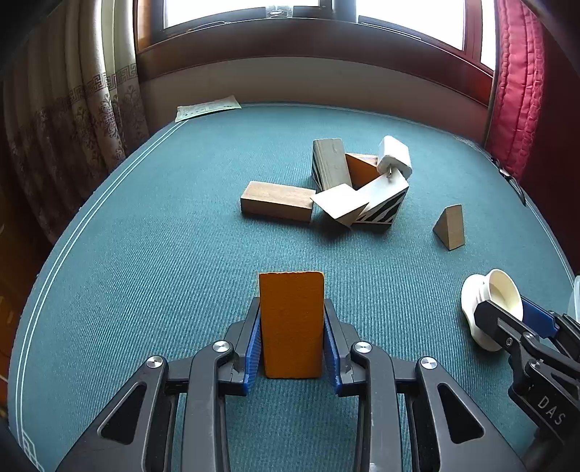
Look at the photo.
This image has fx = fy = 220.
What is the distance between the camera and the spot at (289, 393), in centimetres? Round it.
Around 10 cm
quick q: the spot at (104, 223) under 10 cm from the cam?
No
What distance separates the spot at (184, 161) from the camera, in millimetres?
Around 253 mm
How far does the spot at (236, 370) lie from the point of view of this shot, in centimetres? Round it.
Around 7 cm
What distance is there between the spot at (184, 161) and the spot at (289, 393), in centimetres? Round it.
Around 28 cm
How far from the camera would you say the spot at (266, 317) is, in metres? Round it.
Around 0.10 m
